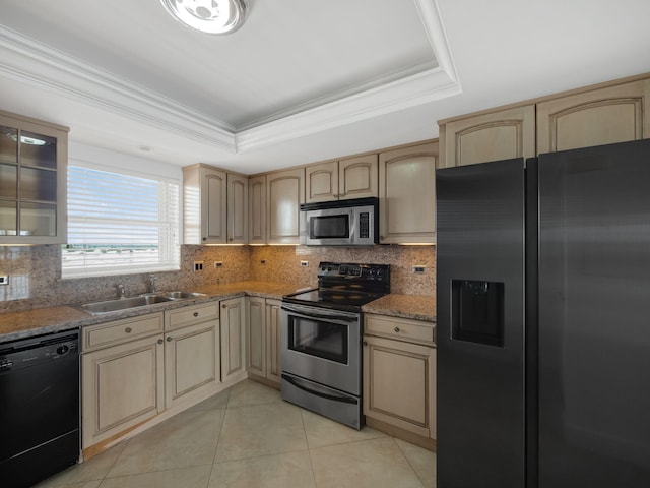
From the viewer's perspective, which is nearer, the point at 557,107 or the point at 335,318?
the point at 557,107

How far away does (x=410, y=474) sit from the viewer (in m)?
1.83

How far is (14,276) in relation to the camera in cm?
208

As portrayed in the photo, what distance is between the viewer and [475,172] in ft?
5.00

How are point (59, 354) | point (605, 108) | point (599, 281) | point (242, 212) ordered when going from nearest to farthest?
point (599, 281) → point (605, 108) → point (59, 354) → point (242, 212)

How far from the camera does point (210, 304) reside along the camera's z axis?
2.67 metres

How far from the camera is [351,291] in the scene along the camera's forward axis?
2.92 m

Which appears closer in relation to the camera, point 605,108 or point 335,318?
point 605,108

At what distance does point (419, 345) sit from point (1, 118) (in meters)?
3.00

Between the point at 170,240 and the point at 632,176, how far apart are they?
343cm

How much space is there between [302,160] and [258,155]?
429 mm

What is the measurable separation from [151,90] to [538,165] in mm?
2329

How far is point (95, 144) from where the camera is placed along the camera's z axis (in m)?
2.49

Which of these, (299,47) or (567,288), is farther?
(299,47)

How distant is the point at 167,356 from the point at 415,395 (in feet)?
6.20

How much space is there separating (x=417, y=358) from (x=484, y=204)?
112cm

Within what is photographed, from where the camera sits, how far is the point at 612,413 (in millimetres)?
1209

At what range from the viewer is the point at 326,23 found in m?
1.44

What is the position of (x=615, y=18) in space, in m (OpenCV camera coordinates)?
(1.06, -0.82, 1.09)

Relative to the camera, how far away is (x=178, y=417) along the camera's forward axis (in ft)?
7.93

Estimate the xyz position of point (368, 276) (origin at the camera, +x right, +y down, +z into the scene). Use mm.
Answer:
(412, 306, 2852)

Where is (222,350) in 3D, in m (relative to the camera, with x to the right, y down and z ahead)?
(-0.96, 0.99, 2.79)

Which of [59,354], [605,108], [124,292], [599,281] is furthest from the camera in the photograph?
[124,292]
